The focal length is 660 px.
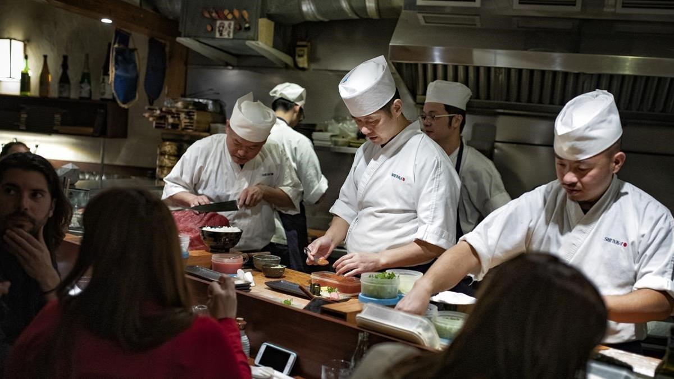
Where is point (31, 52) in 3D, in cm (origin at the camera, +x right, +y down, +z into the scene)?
(-345, -155, 741)

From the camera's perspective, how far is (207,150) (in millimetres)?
3928

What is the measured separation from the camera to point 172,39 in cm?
618

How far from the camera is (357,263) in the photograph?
2.70 m

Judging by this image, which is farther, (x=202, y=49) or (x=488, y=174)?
(x=202, y=49)

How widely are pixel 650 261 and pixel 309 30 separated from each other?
433 cm

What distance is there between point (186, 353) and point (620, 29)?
13.8 ft

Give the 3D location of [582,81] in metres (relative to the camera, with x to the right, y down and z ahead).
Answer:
(1.78, -0.78, 4.77)

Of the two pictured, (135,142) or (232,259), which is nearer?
(232,259)

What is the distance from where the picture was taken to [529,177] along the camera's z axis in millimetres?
5324

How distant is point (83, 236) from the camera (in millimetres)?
1561

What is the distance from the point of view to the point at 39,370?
1.56 m

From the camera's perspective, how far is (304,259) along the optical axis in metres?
4.62

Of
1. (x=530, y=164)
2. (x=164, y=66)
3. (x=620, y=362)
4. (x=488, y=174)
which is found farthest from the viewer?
(x=164, y=66)

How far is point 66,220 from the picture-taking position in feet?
7.38

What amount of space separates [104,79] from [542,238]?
573cm

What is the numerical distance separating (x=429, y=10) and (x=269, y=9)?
1603mm

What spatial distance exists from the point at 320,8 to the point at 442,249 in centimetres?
306

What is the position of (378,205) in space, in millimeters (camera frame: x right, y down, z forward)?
(196, 75, 3109)

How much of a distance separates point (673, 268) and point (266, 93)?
445cm

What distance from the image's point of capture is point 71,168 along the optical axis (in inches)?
158

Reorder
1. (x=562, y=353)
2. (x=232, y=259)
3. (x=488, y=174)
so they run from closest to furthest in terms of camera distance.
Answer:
1. (x=562, y=353)
2. (x=232, y=259)
3. (x=488, y=174)
